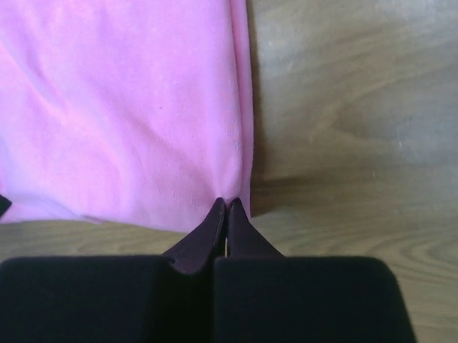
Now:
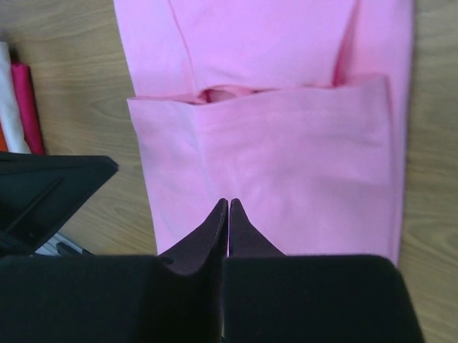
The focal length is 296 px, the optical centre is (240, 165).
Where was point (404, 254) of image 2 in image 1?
hidden
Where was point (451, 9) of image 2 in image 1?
[253, 26]
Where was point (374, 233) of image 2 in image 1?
hidden
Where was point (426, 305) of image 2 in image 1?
hidden
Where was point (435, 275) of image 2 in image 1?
hidden
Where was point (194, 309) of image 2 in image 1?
on the gripper
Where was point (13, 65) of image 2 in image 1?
out of view
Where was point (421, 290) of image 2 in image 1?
hidden
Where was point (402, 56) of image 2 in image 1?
[226, 80]
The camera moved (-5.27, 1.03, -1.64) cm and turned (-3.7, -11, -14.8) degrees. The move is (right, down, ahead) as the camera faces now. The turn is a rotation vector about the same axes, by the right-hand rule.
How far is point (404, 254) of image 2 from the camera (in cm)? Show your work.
Same point in image 1: hidden, so can't triangulate
Depth by eye ≈ 18.1 cm
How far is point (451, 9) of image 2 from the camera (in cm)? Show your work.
Same point in image 1: (253, 26)
Lens distortion: small
Without the rotation = (253, 26) rotated by (3.7, 11, 14.8) degrees = (353, 12)
Parallax in x = 353 - 451 = -98 px
Pixels from centre = 353 - 240 = 113 px
Depth = (focal length · move right - pixels from centre · move ahead) / parallax = (296 · (-5.27) - 113 · (-1.64)) / (-98) = (-1559.92 - (-185.32)) / (-98) = -1374.6 / (-98) = 14.0 cm
